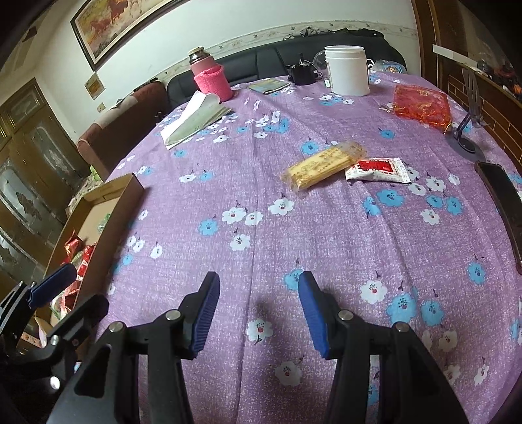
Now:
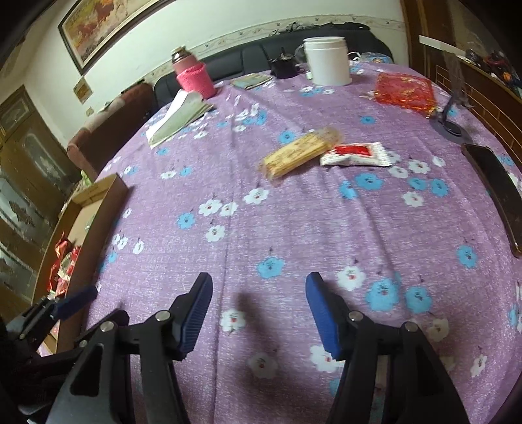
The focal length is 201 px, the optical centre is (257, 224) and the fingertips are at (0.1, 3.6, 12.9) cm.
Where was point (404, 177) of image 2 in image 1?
[422, 194]
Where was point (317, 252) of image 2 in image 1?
[342, 266]
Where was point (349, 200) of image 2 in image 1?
[372, 216]
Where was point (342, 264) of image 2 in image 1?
[365, 278]
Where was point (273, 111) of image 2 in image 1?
[295, 120]
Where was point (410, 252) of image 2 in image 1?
[426, 268]
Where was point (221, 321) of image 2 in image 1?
[247, 330]
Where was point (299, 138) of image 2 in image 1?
[323, 150]
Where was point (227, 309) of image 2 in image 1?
[254, 319]
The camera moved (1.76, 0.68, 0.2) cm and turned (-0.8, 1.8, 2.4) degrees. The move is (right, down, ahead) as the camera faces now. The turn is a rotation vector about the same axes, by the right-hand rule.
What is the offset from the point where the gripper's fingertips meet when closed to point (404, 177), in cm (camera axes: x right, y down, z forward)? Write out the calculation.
Same point in image 1: (422, 194)
Lens distortion: too large to triangulate
Depth by eye ~ 15.1 cm
Right of the camera ~ 14.1 cm
Down from the camera ~ -4.5 cm
From the fingertips = (right, down, depth) - fingertips = (14.1, -4.5, 15.1) - (0.1, 3.6, 12.9) = (14.0, -8.1, 2.2) cm
Between the fingers? no
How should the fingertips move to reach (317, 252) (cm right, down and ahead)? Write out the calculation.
Same point in image 1: (342, 266)
Lens distortion: too large to triangulate
Depth by eye ~ 14.1 cm
Right of the camera ~ 4.4 cm
Down from the camera ~ 2.1 cm
From the fingertips = (right, down, depth) - fingertips = (4.4, 2.1, 14.1) - (0.1, 3.6, 12.9) = (4.3, -1.5, 1.2) cm
Between the fingers? no
